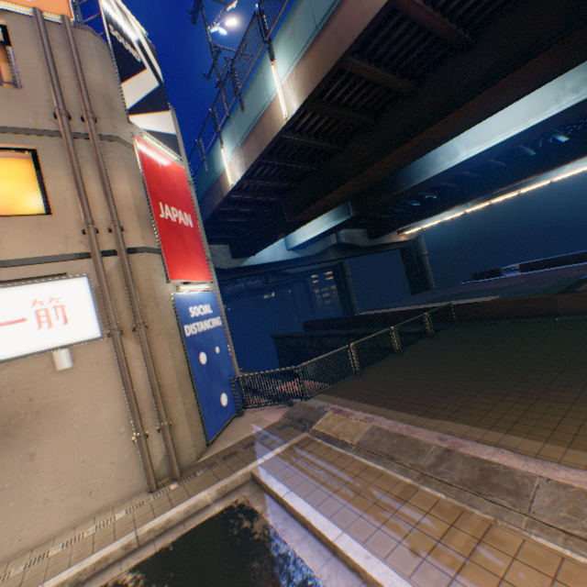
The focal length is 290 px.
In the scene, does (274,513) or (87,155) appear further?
(87,155)

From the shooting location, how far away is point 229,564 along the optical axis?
4566 millimetres

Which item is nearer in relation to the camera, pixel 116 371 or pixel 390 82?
pixel 116 371

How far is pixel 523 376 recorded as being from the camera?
297 inches

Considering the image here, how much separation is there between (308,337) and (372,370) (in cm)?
1518

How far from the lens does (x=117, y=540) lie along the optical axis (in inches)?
213

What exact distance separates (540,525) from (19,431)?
8995 millimetres

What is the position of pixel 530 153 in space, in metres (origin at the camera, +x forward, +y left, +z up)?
(19.97, -16.13, 9.52)

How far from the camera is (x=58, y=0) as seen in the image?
7328 mm

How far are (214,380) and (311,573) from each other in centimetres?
601

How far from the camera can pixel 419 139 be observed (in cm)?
1026

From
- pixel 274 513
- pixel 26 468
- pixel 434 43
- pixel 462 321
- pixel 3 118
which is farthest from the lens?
pixel 462 321

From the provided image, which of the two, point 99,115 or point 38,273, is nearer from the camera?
point 38,273

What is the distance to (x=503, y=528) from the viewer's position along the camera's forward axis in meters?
3.82

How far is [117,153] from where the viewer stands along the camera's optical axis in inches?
303

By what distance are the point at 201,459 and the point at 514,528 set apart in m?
6.72

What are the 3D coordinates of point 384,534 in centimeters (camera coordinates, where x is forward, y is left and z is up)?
(418, -130, -343)

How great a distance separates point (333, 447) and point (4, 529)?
6686mm

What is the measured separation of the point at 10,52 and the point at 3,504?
9865 mm

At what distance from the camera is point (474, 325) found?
1396 centimetres

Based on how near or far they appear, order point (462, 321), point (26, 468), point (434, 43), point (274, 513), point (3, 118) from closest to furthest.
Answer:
point (274, 513)
point (26, 468)
point (3, 118)
point (434, 43)
point (462, 321)

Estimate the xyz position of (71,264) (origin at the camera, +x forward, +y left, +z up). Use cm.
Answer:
(684, 516, 67)

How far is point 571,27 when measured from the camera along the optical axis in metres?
6.59
